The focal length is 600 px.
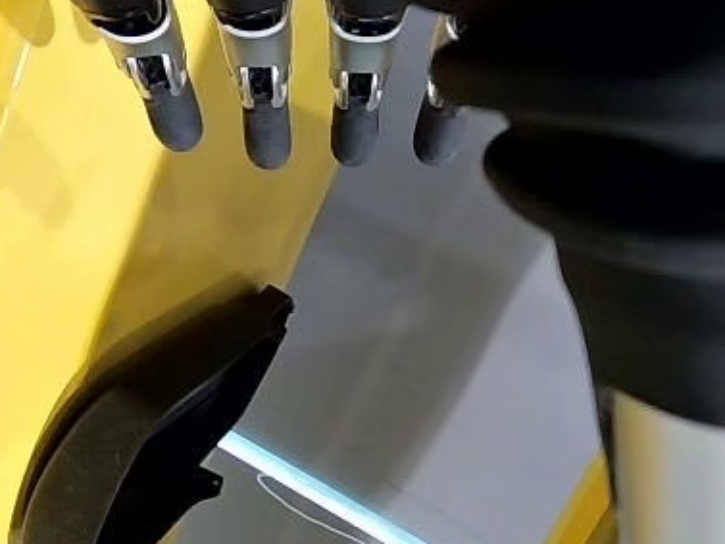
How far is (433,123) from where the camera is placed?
16.8cm

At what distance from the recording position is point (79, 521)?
0.257 meters

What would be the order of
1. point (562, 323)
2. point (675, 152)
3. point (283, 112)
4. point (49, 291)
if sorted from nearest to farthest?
point (675, 152), point (283, 112), point (49, 291), point (562, 323)

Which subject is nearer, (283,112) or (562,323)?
(283,112)

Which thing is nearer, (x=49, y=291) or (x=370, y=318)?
(x=49, y=291)

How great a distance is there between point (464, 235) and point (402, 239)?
79 millimetres

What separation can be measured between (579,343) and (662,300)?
789 millimetres

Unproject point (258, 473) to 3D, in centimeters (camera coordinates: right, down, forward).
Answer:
(-15.5, 30.0, 88.4)

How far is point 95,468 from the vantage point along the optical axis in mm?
256

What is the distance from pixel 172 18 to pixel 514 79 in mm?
83

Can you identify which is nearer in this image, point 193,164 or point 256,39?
point 256,39

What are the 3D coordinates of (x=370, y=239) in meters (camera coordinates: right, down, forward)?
(0.009, -0.044, 0.812)

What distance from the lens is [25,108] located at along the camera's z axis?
5.94 inches

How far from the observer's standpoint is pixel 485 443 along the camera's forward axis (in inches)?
33.09

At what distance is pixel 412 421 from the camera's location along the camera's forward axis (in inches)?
33.23

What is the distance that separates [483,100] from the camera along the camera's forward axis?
0.205 ft

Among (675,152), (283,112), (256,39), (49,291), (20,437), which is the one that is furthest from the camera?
(20,437)

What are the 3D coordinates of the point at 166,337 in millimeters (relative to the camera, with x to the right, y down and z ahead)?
(-111, 37, 330)

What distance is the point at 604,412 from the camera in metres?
0.075

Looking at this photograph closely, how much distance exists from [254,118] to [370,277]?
662mm

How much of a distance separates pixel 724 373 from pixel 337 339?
785 mm

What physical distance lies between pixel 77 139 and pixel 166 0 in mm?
87

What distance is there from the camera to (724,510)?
6.9cm
